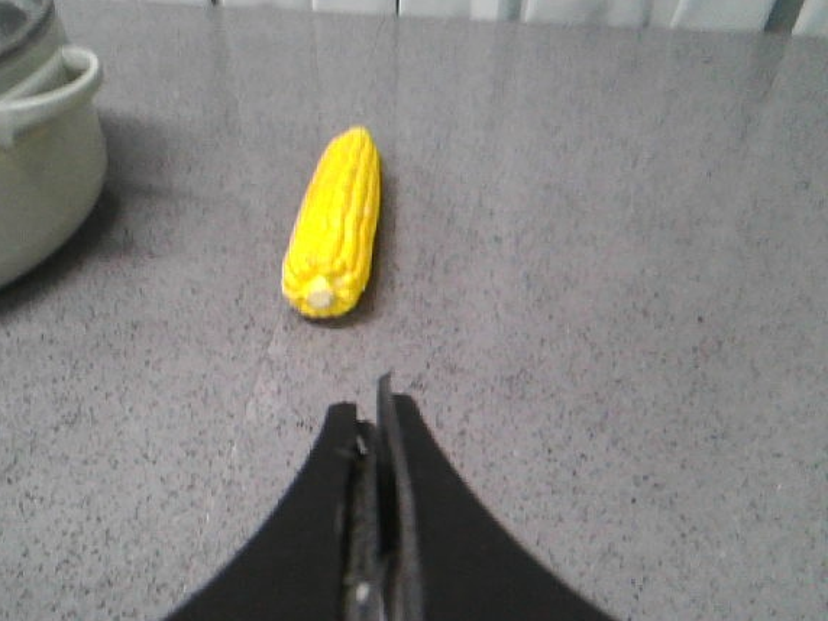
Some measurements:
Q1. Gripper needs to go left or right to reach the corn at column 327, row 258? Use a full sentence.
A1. Horizontally, the corn at column 327, row 258 is offset from the gripper to the left.

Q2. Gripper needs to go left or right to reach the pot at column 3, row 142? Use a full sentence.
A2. Horizontally, the pot at column 3, row 142 is offset from the gripper to the left.

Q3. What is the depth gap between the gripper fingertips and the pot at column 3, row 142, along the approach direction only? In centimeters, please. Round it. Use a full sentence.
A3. The remaining forward travel before the fingers are even with the pot at column 3, row 142 is 26 centimeters.

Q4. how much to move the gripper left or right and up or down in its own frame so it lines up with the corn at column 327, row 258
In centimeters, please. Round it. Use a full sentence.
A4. To center the corn at column 327, row 258 on the tool axis, the gripper moves 2 centimeters left and 6 centimeters down.

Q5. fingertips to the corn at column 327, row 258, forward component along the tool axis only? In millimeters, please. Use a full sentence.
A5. To be level with the corn at column 327, row 258, the gripper must still advance 257 millimeters.

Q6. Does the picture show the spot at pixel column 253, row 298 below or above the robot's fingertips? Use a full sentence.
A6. The spot at pixel column 253, row 298 appears above the robot's fingertips in the picture.

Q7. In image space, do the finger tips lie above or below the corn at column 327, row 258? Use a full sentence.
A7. In the picture, the finger tips are below the corn at column 327, row 258.

